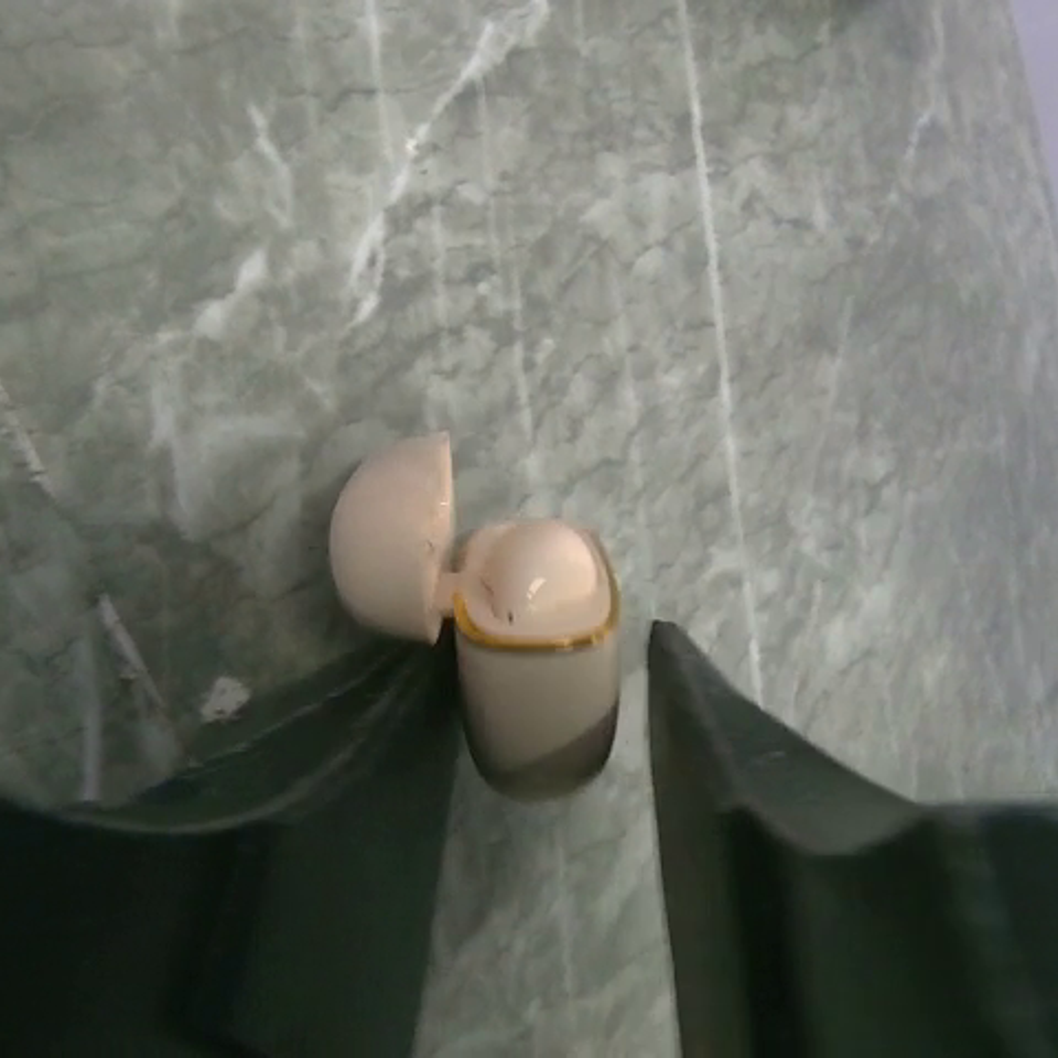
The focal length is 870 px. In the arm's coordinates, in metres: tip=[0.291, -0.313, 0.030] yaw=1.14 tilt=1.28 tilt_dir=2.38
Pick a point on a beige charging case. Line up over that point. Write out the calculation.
Beige charging case: pixel (534, 640)
Going straight down, the gripper lands at: (488, 644)
Error right in the picture ~ -0.023 m (as if seen from straight overhead; perspective puts the point's pixel right of the landing spot)
Error up in the picture ~ -0.005 m
Picture right, in the arm's axes = (cos(yaw), sin(yaw)) = (cos(1.14), sin(1.14)) = (0.418, 0.909)
Picture up, in the arm's axes = (-sin(yaw), cos(yaw)) = (-0.909, 0.418)
Move = error right * picture right + error up * picture up = -0.023 * (0.418, 0.909) + (-0.005) * (-0.909, 0.418) = (-0.005, -0.023) m
New position = tip + move = (0.291, -0.313) + (-0.005, -0.023) = (0.286, -0.336) m
Length of the move = sqrt((-0.005)**2 + (-0.023)**2) = 0.024 m
Already lined up (within 0.02 m)? 0.024 >= 0.02, so no
